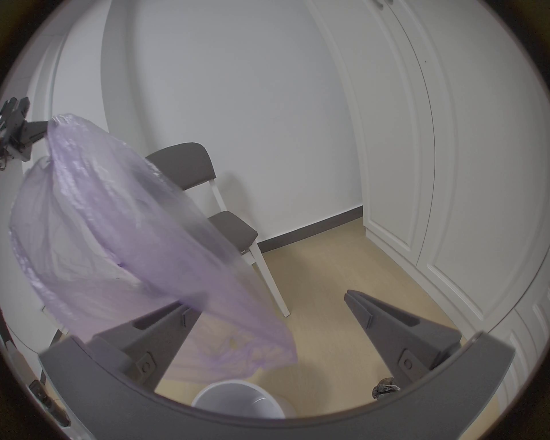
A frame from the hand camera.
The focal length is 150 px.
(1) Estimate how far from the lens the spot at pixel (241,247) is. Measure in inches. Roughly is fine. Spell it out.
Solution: Fourteen inches.
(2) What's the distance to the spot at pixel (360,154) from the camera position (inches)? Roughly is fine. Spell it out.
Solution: Twenty-four inches.
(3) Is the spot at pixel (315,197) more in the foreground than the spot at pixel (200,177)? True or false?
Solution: False.
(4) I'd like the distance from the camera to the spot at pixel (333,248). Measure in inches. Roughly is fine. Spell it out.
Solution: Thirty-four inches.
